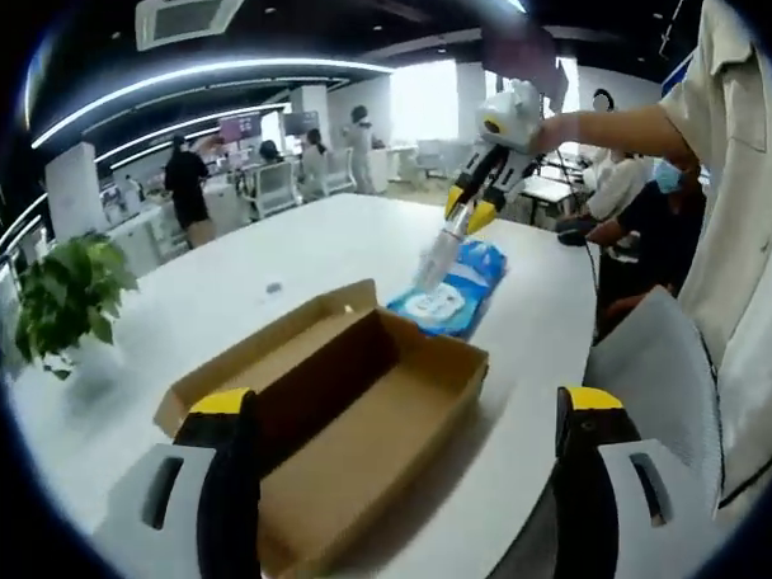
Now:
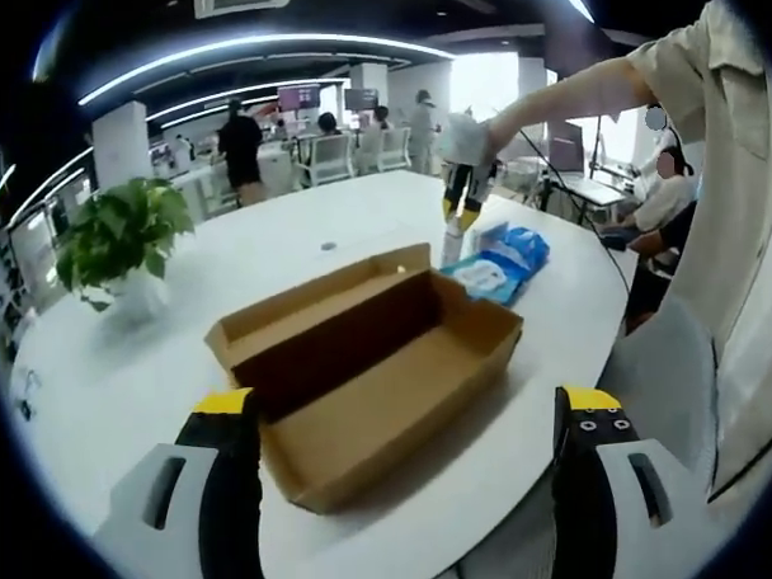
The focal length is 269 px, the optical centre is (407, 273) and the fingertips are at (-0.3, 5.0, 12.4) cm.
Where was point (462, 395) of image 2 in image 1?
[439, 439]
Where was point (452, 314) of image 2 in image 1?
[409, 350]
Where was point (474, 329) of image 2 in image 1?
[436, 368]
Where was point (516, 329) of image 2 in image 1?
[482, 365]
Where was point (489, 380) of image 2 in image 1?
[462, 419]
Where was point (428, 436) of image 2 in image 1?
[405, 492]
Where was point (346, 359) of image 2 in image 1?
[303, 418]
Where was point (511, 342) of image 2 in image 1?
[478, 378]
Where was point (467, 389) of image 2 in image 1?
[444, 432]
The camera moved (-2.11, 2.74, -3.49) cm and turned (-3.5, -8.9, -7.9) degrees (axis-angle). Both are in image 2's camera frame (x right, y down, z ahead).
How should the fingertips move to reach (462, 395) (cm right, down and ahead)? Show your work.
Match in image 1: (439, 439)
Lens distortion: too large to triangulate
Estimated depth ≈ 24.0 cm
Right of the camera ≈ 5.4 cm
Down from the camera ≈ 12.0 cm
From the fingertips = (right, down, depth) - fingertips = (5.4, 12.0, 24.0) - (-0.3, 5.0, 12.4) = (5.7, 7.0, 11.6) cm
Would closing now pinch that exact spot? no
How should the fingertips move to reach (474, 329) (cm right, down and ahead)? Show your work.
Match in image 1: (436, 368)
Lens distortion: too large to triangulate
Estimated depth ≈ 34.8 cm
Right of the camera ≈ 9.0 cm
Down from the camera ≈ 7.5 cm
From the fingertips = (right, down, depth) - fingertips = (9.0, 7.5, 34.8) - (-0.3, 5.0, 12.4) = (9.3, 2.5, 22.4) cm
Would closing now pinch that exact spot? no
